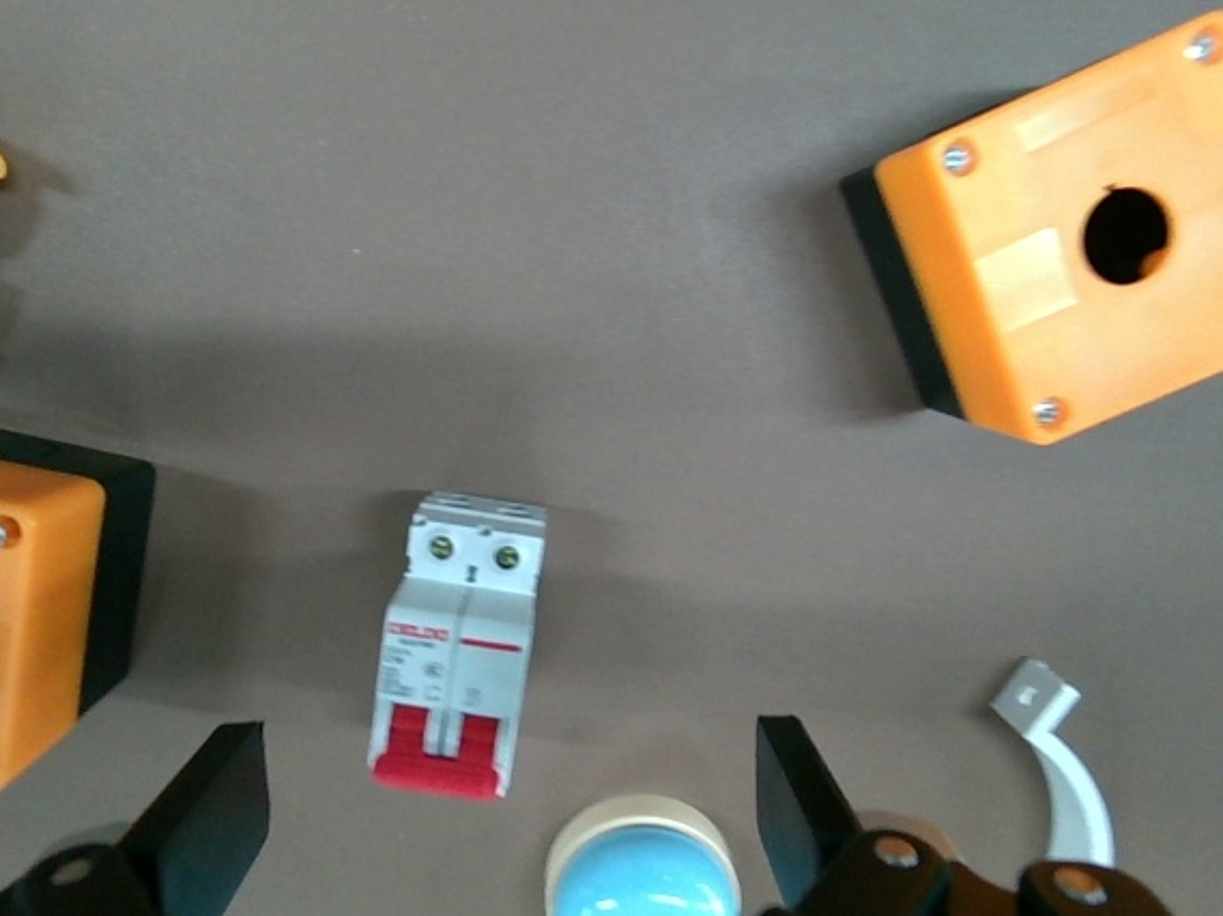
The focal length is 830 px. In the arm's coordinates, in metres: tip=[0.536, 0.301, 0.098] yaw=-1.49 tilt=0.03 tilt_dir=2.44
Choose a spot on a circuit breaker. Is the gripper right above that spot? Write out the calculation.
Circuit breaker: at (452, 648)
Going straight down, the gripper lands at: (524, 651)
Error right in the picture ≈ -0.017 m
Error up in the picture ≈ 0.000 m
Picture right, in the arm's axes = (cos(yaw), sin(yaw)) = (cos(-1.49), sin(-1.49)) = (0.081, -0.997)
Picture up, in the arm's axes = (-sin(yaw), cos(yaw)) = (0.997, 0.081)
Move = error right × picture right + error up × picture up = -0.017 × (0.081, -0.997) + 0.000 × (0.997, 0.081) = (-0.001, 0.017) m
Target = tip + move = (0.536, 0.301) + (-0.001, 0.017) = (0.535, 0.318) m
Distance to move = √((-0.001)² + 0.017²) = 0.017 m
Lined up (within 0.02 m)? 0.017 < 0.02, so yes
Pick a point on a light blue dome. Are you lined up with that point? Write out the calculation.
Light blue dome: at (645, 871)
Going straight down, the gripper lands at: (524, 651)
Error right in the picture ≈ 0.034 m
Error up in the picture ≈ -0.089 m
Picture right, in the arm's axes = (cos(yaw), sin(yaw)) = (cos(-1.49), sin(-1.49)) = (0.081, -0.997)
Picture up, in the arm's axes = (-sin(yaw), cos(yaw)) = (0.997, 0.081)
Move = error right × picture right + error up × picture up = 0.034 × (0.081, -0.997) + (-0.089) × (0.997, 0.081) = (-0.086, -0.041) m
Target = tip + move = (0.536, 0.301) + (-0.086, -0.041) = (0.450, 0.260) m
Distance to move = √((-0.086)² + (-0.041)²) = 0.095 m
Lined up (within 0.02 m)? 0.095 ≥ 0.02, so no
